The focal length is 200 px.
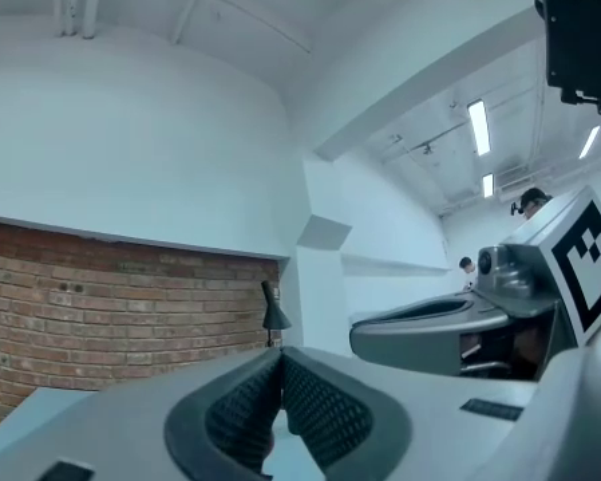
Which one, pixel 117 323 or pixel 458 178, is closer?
pixel 117 323

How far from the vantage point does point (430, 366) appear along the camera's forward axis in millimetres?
95

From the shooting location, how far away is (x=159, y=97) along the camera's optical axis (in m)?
0.90

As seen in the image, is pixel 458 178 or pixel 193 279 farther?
pixel 458 178

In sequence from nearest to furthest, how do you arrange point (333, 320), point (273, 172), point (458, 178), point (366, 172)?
point (333, 320) < point (273, 172) < point (366, 172) < point (458, 178)

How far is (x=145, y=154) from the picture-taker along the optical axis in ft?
2.57

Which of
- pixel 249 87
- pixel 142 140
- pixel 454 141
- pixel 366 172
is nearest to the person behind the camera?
pixel 142 140

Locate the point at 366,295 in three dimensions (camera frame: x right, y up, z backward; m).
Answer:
(0.663, -0.547, -1.964)

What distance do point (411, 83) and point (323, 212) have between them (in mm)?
919

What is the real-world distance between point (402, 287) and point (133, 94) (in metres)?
3.36

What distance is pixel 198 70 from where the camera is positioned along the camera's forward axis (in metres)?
1.17

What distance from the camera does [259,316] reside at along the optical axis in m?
1.11

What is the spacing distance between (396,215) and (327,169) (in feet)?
5.93

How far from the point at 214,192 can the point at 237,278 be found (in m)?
0.49

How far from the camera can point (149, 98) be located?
33.54 inches

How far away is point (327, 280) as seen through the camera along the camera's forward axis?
1292 millimetres

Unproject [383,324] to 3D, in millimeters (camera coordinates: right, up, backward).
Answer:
(57, -57, -128)

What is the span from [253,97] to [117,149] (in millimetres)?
1226

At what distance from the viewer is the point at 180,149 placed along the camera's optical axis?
922 mm

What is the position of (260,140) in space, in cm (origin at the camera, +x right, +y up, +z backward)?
(-28.3, 73.9, -137.0)

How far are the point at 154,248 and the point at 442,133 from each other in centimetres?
376.9

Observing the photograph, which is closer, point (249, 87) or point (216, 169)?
point (216, 169)

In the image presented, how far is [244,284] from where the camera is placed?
1.11 m
